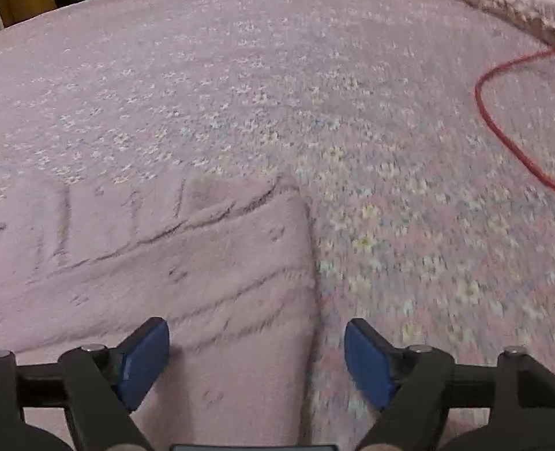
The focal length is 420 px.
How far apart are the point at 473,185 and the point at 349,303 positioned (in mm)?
106

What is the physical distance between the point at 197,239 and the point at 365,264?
7.8 centimetres

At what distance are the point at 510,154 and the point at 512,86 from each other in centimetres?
11.0

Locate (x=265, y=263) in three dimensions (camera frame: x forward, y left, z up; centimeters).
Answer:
(18.2, 0.5, -1.6)

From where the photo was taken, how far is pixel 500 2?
17.58 inches

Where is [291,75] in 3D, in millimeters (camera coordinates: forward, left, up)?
(356, -13, 129)

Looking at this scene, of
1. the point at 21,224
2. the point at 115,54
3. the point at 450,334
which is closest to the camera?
the point at 450,334

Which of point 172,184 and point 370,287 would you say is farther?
point 172,184

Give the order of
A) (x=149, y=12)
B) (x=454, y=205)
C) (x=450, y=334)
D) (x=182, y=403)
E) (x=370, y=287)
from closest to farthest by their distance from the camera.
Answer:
(x=182, y=403) < (x=450, y=334) < (x=370, y=287) < (x=454, y=205) < (x=149, y=12)

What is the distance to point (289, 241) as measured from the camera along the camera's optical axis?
0.189 meters

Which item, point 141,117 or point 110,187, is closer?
point 110,187

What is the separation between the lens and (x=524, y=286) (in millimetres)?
169

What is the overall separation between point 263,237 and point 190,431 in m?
0.093

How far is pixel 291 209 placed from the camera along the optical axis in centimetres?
20.5

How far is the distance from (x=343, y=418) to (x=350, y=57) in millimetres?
327

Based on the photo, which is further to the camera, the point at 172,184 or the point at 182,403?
the point at 172,184

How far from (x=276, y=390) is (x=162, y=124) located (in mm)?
241

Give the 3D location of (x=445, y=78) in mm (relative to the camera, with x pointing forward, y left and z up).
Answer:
(325, -140, 121)

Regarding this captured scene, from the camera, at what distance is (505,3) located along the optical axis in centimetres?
43.7

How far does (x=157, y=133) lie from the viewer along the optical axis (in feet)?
1.007

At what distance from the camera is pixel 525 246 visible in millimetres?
186

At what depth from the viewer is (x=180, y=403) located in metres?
0.138

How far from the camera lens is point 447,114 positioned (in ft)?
0.922
